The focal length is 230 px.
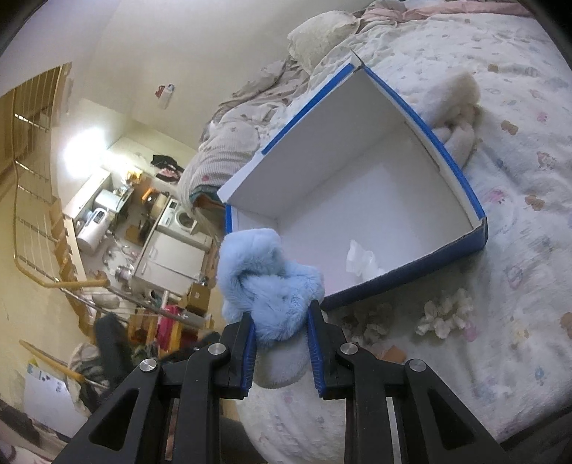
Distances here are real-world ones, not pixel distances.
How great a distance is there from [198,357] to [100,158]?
152.93 inches

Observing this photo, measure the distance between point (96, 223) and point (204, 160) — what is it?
266.8cm

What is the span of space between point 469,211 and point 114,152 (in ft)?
13.039

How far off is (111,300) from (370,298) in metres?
2.043

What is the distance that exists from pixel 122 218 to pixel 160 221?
0.747 m

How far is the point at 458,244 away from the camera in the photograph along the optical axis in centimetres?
13.0

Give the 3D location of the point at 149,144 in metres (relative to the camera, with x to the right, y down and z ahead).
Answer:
(-2.290, -1.535, 3.133)

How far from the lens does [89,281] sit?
43.30 inches

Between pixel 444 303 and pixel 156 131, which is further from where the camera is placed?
pixel 156 131

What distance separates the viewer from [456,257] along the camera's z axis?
6.86 inches

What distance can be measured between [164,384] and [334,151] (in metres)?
0.355

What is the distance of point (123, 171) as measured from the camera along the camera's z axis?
267.8 centimetres

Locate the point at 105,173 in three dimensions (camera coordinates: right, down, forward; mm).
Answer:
(-2735, -956, 2589)

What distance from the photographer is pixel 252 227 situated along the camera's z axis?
43.2cm

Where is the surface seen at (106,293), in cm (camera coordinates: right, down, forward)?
(-151.6, 48.2, 142.4)

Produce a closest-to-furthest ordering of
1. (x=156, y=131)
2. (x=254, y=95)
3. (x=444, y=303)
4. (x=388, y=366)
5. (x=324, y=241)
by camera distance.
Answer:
(x=388, y=366)
(x=444, y=303)
(x=324, y=241)
(x=254, y=95)
(x=156, y=131)

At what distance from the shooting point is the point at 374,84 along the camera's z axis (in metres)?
0.227

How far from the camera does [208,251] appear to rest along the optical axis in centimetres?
299.9

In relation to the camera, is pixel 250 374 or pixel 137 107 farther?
pixel 137 107

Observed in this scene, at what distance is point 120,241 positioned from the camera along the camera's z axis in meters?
2.619

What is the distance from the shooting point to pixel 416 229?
9.89 inches

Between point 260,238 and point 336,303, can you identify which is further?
point 336,303

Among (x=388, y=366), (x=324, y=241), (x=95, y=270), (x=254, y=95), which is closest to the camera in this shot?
(x=388, y=366)
